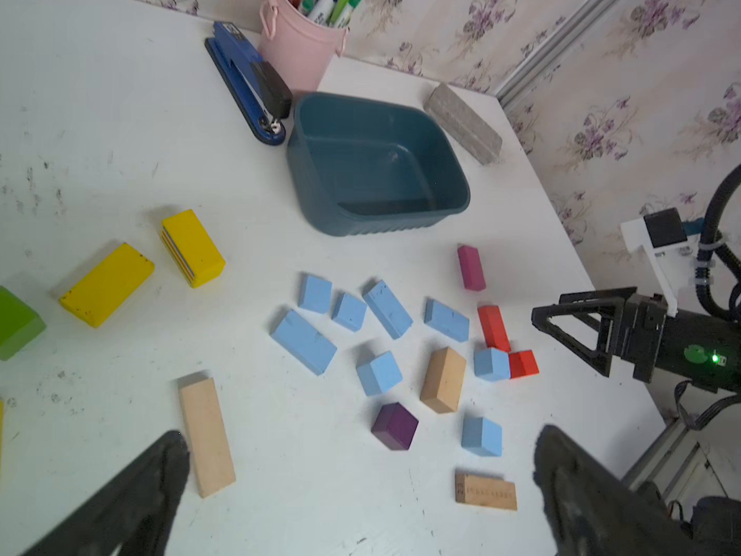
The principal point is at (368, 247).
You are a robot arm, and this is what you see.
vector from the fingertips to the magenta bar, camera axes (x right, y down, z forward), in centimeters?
(15.2, -2.1, 41.1)

